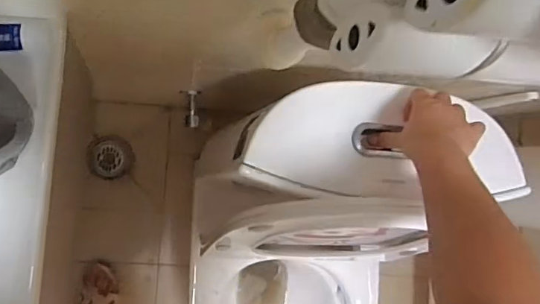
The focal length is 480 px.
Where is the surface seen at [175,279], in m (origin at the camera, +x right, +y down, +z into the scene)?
(-0.259, 0.341, 1.294)

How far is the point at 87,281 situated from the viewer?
117.9 centimetres

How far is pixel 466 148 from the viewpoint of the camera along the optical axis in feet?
1.869

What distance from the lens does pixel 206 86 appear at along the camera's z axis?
104.3 centimetres

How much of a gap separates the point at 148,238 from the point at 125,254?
0.248 ft

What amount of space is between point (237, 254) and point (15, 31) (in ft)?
2.025

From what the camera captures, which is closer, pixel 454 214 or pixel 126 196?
pixel 454 214

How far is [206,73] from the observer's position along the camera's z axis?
103.3cm

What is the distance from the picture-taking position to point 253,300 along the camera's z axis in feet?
3.684

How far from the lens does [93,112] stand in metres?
1.213

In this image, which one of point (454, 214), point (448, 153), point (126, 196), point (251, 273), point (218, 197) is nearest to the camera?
point (454, 214)

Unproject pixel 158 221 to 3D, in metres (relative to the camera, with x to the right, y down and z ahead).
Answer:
(-0.306, 0.188, 1.283)

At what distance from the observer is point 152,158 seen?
1272mm

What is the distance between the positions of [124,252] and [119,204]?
0.132 m

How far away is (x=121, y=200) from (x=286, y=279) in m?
0.475

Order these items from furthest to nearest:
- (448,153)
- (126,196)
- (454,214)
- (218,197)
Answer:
(126,196) → (218,197) → (448,153) → (454,214)

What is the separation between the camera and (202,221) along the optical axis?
35.73 inches

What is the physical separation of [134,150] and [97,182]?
0.129m

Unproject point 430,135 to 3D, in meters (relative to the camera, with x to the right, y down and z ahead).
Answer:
(0.149, -0.017, 0.490)

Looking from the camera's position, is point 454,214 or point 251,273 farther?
point 251,273

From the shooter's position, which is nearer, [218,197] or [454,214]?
[454,214]

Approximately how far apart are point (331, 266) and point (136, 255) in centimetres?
55.0

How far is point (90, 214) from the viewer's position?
1241 mm
